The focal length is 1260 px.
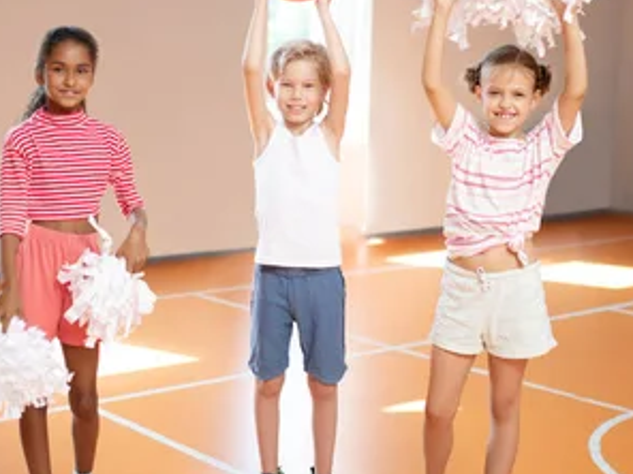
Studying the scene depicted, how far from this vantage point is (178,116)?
24.6 ft

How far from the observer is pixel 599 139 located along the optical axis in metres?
10.3

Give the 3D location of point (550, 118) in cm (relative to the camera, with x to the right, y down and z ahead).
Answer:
(59, -30, 320)

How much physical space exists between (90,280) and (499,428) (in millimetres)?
1121

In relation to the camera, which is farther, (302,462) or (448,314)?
(302,462)

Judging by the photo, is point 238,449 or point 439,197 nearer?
point 238,449

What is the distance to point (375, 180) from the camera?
28.3 feet

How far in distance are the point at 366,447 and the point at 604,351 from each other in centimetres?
181

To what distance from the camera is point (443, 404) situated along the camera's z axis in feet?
10.9

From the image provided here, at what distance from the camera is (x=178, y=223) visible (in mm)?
7603

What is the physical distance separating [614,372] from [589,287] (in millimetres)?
1898

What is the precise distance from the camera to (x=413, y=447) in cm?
418

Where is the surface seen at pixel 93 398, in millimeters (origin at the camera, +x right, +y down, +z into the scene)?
(-591, 427, 3332)

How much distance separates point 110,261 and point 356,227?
5724mm

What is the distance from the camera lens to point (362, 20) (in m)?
8.53

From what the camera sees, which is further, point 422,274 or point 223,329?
point 422,274

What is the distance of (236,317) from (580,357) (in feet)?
5.39

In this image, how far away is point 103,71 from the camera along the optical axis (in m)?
7.11

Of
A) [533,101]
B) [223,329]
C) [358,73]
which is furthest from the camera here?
[358,73]

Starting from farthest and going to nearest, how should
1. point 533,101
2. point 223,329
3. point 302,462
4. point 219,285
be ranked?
1. point 219,285
2. point 223,329
3. point 302,462
4. point 533,101

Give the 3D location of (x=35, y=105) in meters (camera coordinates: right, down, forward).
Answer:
(-0.73, -0.34, 3.22)

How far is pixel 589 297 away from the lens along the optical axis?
6.78 m

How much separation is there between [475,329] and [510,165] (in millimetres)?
426
